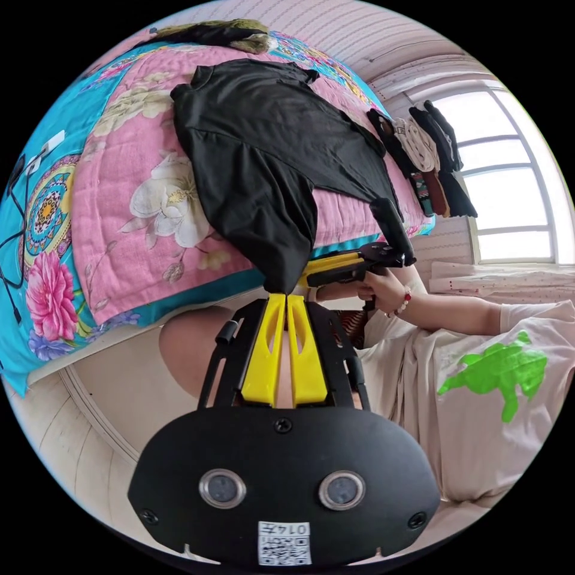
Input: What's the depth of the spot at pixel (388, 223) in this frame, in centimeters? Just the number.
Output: 22.4
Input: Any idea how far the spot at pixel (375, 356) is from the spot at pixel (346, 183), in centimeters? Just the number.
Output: 40.0
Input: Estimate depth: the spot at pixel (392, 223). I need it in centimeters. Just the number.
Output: 22.2
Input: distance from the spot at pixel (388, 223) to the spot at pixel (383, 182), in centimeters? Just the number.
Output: 41.5
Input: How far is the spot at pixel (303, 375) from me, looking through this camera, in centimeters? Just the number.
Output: 6.9
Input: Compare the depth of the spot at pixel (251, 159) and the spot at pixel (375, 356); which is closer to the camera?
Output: spot at pixel (251, 159)
